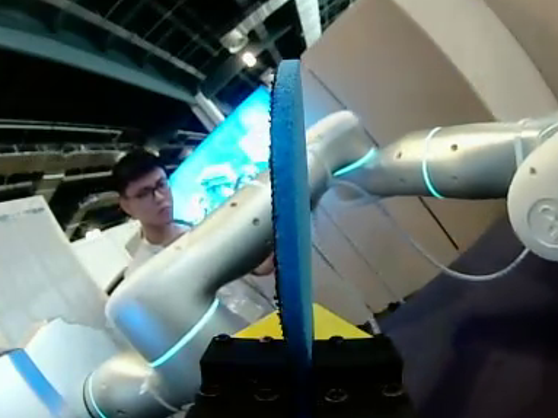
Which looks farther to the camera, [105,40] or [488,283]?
[105,40]

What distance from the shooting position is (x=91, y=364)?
0.400 m

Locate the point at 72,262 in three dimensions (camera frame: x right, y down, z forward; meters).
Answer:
(-1.737, 0.467, 2.122)

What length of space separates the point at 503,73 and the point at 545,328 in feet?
5.508

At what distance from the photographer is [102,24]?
3.986 metres

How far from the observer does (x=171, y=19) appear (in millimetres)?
5071

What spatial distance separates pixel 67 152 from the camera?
532.7cm

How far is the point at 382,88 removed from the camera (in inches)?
64.29

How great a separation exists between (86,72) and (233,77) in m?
3.856

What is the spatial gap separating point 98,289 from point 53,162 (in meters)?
4.726

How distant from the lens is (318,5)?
19.906ft

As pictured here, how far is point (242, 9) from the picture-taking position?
18.991ft

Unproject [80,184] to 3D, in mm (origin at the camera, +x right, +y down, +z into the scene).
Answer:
(-4982, -549, 6529)

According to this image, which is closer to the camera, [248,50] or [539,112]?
[539,112]

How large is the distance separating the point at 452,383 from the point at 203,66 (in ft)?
25.970

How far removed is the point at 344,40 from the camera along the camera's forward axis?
160.6 cm

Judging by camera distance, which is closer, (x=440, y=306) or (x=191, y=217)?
(x=440, y=306)
